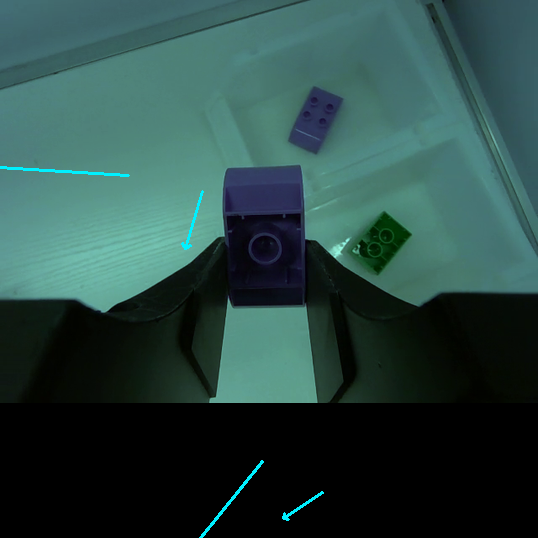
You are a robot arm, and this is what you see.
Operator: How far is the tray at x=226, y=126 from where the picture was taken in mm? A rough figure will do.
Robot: 293 millimetres
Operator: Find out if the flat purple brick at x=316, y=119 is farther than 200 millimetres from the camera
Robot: yes
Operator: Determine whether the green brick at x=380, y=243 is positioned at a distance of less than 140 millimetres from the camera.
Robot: no
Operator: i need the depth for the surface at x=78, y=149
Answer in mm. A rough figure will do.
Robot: 337 millimetres
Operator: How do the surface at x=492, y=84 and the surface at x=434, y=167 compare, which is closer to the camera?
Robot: the surface at x=434, y=167
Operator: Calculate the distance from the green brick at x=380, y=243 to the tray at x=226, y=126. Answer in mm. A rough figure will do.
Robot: 172 millimetres
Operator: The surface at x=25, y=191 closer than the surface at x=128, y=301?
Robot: no
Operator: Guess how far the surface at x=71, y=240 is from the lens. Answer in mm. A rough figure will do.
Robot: 322 millimetres
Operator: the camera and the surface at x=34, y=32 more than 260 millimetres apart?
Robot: yes
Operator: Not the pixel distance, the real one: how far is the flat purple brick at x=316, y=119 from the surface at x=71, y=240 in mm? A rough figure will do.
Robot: 265 millimetres
